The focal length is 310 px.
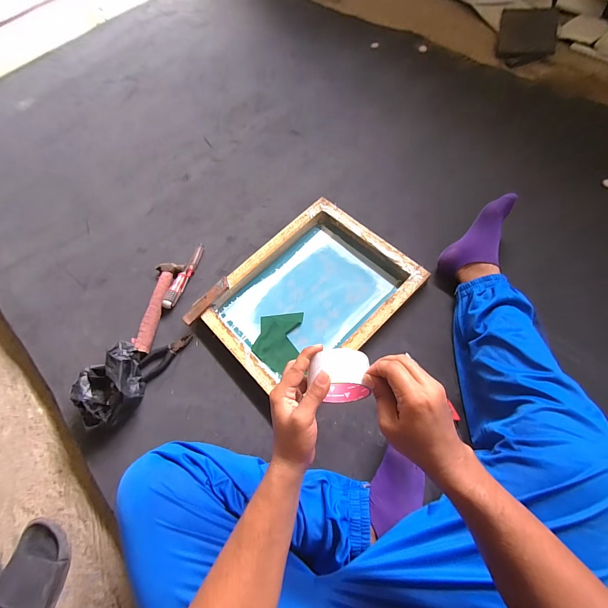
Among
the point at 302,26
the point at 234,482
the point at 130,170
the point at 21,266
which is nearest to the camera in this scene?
the point at 234,482

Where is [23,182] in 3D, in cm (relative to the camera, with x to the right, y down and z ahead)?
(-95.1, -41.3, 104.9)

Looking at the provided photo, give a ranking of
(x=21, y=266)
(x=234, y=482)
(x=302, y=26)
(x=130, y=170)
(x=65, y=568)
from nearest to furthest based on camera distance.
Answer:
(x=234, y=482), (x=65, y=568), (x=21, y=266), (x=130, y=170), (x=302, y=26)

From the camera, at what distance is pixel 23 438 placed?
73.6 cm

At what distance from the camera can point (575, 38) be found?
1079 millimetres

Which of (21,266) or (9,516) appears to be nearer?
(9,516)

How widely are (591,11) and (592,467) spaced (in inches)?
62.63

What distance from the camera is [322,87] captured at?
111.3 cm

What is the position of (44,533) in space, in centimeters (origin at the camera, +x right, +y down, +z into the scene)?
(-51.7, 45.6, 61.6)

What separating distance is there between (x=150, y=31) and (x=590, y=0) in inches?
67.90

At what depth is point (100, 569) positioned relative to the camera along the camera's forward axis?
1.982 ft

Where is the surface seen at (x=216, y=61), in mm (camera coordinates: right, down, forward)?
(-347, -961, 1225)

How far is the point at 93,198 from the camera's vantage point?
1.007 metres

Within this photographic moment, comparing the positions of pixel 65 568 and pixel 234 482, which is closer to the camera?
pixel 234 482

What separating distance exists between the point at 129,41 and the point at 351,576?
1.971 m

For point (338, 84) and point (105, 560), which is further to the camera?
point (338, 84)

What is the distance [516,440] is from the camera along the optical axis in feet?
1.564

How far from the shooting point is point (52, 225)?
3.158 feet

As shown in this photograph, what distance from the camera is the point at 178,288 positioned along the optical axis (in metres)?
0.828

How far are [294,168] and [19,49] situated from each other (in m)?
1.516

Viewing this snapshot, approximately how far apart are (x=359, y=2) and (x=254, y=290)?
1.392m

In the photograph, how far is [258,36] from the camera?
1285mm

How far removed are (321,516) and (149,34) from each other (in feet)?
6.185
